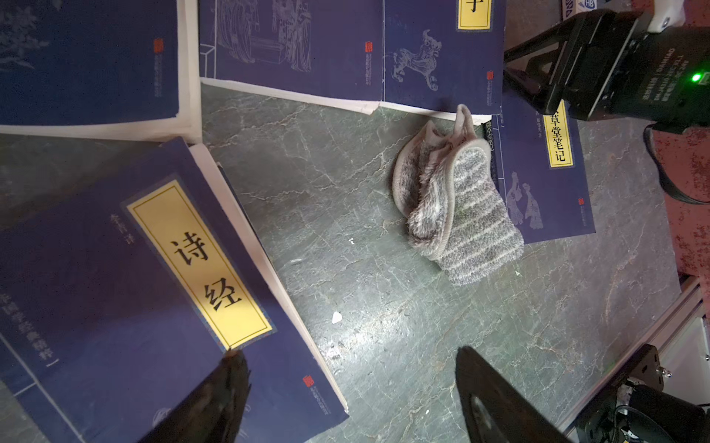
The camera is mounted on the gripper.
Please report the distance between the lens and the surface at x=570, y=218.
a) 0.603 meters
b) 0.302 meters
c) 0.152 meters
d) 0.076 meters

b)

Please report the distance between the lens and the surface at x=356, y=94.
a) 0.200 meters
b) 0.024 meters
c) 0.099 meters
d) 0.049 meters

a)

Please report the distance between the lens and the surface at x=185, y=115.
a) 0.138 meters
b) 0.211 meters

a)

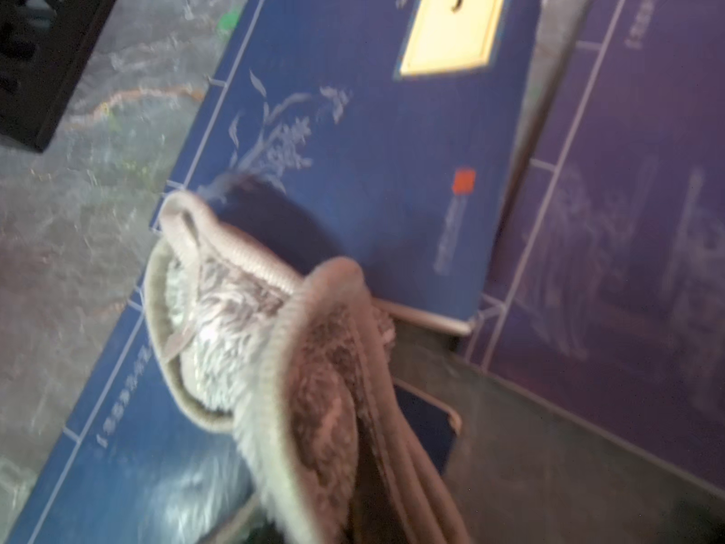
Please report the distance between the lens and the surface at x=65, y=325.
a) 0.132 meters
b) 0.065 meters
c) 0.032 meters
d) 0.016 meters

a)

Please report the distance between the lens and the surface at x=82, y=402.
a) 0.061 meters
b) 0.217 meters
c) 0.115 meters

c)

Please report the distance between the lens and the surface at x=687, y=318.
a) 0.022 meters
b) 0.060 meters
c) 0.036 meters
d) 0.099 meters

d)

